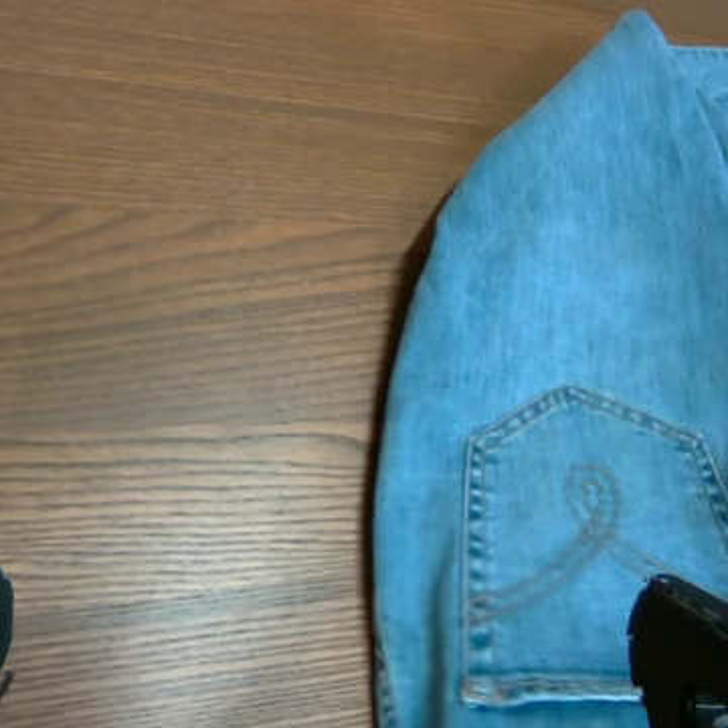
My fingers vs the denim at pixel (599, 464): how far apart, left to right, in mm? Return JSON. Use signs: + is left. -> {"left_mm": -127}
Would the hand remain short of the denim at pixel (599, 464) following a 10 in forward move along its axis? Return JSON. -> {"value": false}
